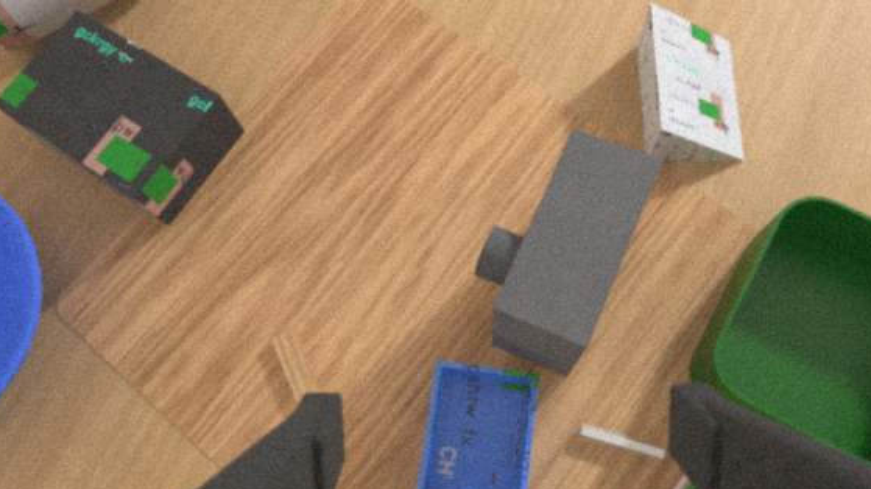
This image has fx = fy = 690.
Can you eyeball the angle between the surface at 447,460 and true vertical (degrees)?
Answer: approx. 90°
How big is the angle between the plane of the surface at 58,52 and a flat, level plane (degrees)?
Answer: approx. 0°
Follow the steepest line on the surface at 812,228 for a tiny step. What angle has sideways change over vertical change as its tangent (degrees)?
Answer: approx. 1°
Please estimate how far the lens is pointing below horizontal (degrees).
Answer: approx. 70°
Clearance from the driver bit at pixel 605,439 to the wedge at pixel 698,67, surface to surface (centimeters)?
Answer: approx. 16 cm
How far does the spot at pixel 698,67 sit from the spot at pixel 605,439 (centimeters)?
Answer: approx. 23 cm
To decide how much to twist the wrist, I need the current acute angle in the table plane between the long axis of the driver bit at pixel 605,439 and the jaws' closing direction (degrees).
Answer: approx. 18°
